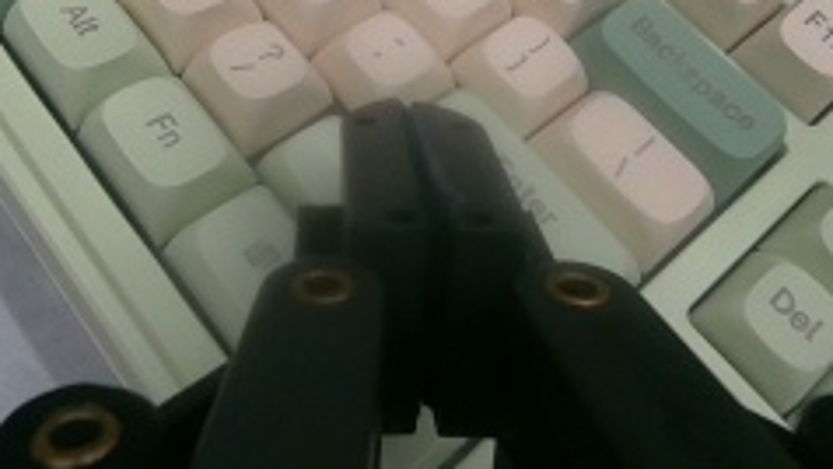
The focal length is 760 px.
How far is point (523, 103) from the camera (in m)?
0.122
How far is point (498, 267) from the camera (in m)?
0.075
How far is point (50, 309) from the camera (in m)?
0.122
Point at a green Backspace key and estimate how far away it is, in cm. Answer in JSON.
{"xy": [687, 85], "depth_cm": 12.5}
